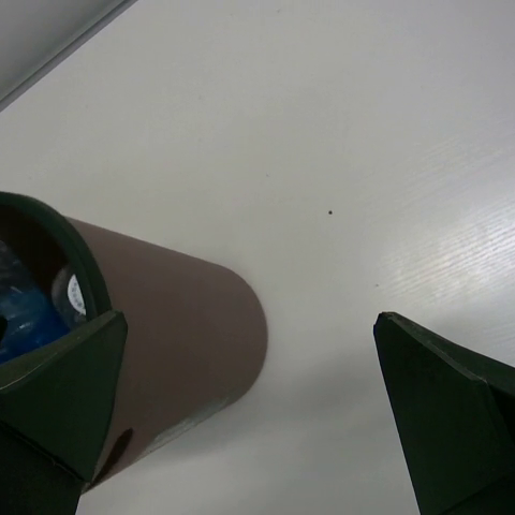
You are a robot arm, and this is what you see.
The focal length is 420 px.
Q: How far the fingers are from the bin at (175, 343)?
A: 5.0in
